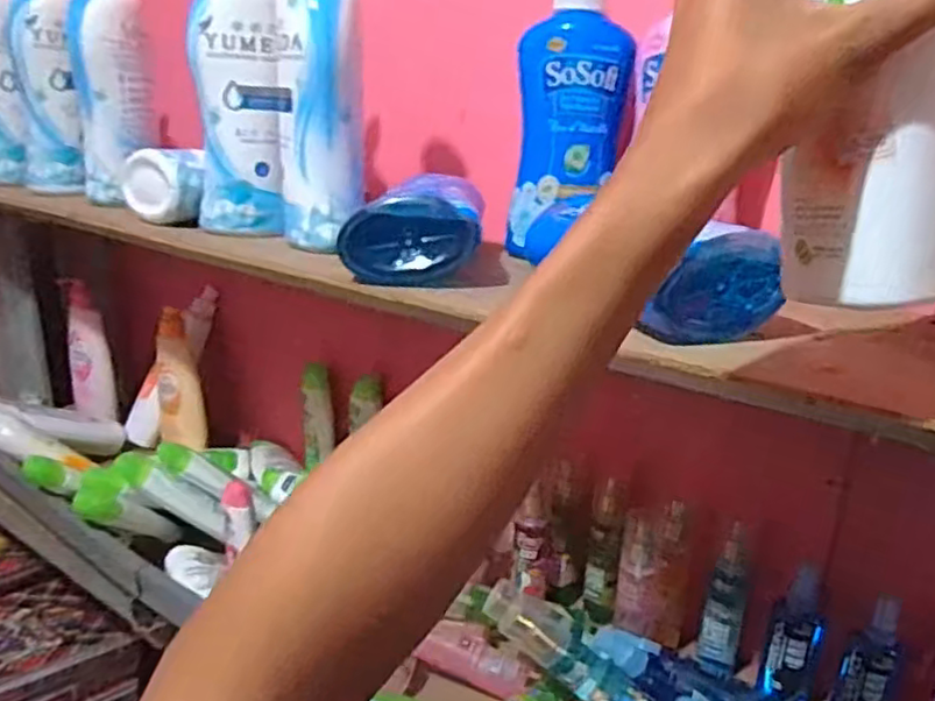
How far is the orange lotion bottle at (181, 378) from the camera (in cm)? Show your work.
Edges: (175, 308), (183, 447)
Real size ≈ 18.6 cm
Size in the image = √((183 - 175)² + (447 - 308)²) = 139 px
Focal length ≈ 750 px
Depth = focal length × real size / size in the image = 750 × 18.6 / 139 = 100.4 cm
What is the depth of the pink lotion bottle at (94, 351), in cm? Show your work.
Edges: (82, 280), (96, 422)
Real size ≈ 21.0 cm
Size in the image = √((96 - 82)² + (422 - 280)²) = 143 px
Depth = focal length × real size / size in the image = 750 × 21.0 / 143 = 110.1 cm
